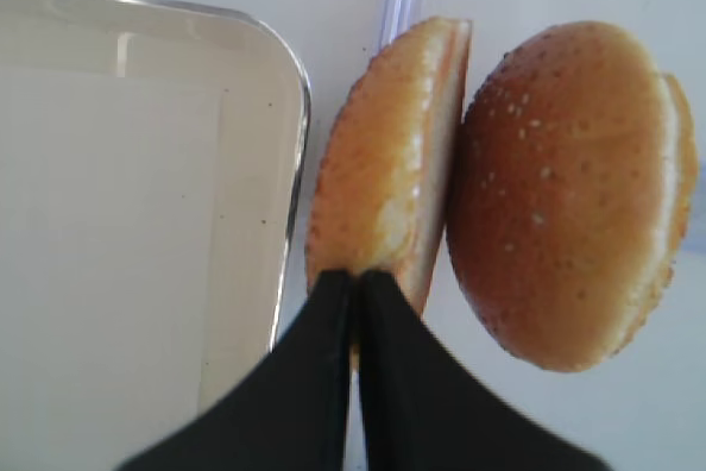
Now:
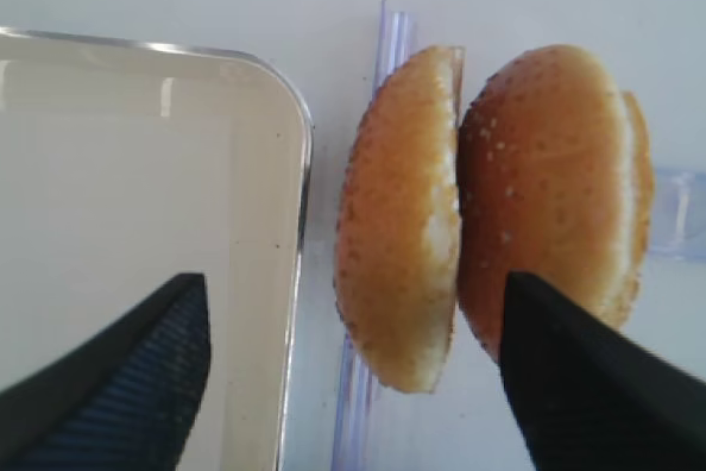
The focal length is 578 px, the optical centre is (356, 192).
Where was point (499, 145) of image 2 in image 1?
[533, 122]
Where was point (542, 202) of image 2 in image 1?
[582, 184]
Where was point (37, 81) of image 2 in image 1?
[1, 29]
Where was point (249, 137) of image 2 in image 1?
[239, 104]
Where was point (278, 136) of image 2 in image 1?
[271, 105]
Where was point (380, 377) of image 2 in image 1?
moved
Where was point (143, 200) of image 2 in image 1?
[118, 167]
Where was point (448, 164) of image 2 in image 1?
moved
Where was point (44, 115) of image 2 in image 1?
[8, 68]
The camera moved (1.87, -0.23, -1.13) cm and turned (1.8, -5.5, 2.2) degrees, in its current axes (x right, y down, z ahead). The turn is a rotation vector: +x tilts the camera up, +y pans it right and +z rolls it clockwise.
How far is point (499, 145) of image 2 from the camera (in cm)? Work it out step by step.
Same point in image 1: (533, 122)
Lens distortion: small
Corrected for the turn = (533, 122) rotated by (-1.8, 5.5, -2.2) degrees = (592, 130)
Parallax in x = 592 − 499 = 93 px
Pixels from centre = 592 − 356 = 236 px
Depth = (focal length × move right − pixels from centre × move ahead) ÷ parallax = (578 × 1.87 − 236 × (-1.13)) ÷ 93 = (1080.86 − (-266.68)) ÷ 93 = 1347.54 ÷ 93 = 14.5 cm
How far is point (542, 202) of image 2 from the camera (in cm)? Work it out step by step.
Same point in image 1: (582, 184)
Lens distortion: small
Corrected for the turn = (582, 184) rotated by (-1.8, 5.5, -2.2) degrees = (648, 192)
Parallax in x = 648 − 542 = 106 px
Pixels from centre = 648 − 356 = 292 px
Depth = (focal length × move right − pixels from centre × move ahead) ÷ parallax = (578 × 1.87 − 292 × (-1.13)) ÷ 106 = (1080.86 − (-329.96)) ÷ 106 = 1410.82 ÷ 106 = 13.3 cm
